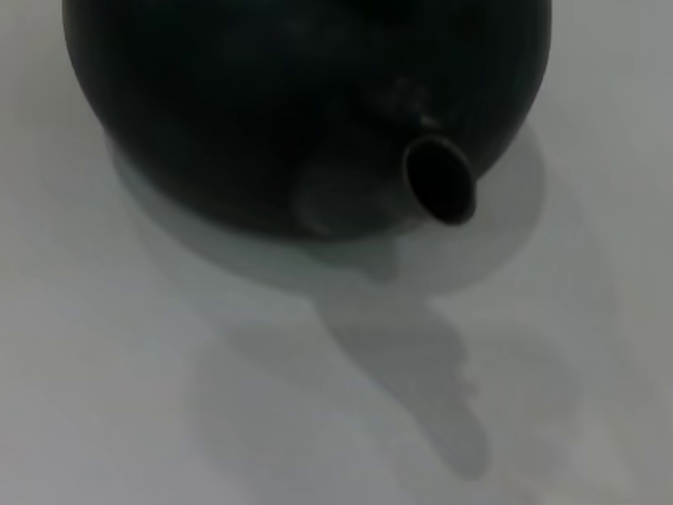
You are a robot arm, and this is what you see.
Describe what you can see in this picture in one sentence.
A dark, rounded teapot with a short open spout sits on a pale surface, casting soft grey shadows in front of it.
Is point (76, 124) nearer to the camera than point (462, 91), or the other way round?
The nearer one is point (462, 91).
Which one is less deep in the scene, the teapot at (299, 48) or point (119, 196)?
Looks like the teapot at (299, 48).
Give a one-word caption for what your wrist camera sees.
Teapot
How far away from the viewer does point (583, 315) sit in cm?
It's about 27.1cm away.
What distance separates point (364, 34) from the camera in cm?
Roughly 20.3cm.
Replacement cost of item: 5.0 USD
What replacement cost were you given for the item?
The replacement cost given is 5.0 USD.
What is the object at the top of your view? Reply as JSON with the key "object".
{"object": "teapot"}
